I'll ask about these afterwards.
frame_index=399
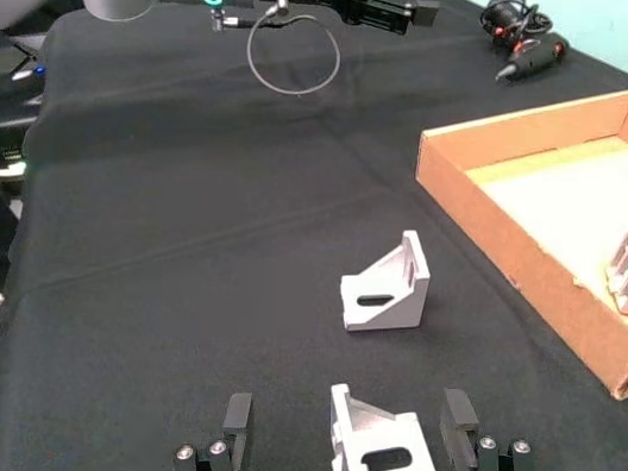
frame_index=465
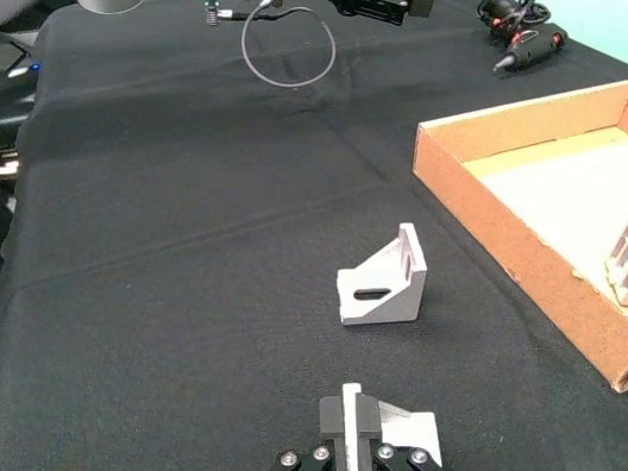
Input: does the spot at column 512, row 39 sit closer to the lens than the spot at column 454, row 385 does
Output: no
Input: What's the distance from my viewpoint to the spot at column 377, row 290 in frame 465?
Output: roughly 26.2 centimeters
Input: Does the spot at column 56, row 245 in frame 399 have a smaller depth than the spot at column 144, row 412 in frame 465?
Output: no
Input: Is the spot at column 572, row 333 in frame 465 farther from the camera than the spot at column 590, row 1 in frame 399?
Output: no
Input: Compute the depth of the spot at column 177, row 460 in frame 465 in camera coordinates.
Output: roughly 20.0 centimeters
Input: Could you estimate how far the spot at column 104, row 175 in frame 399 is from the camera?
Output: roughly 36.9 centimeters
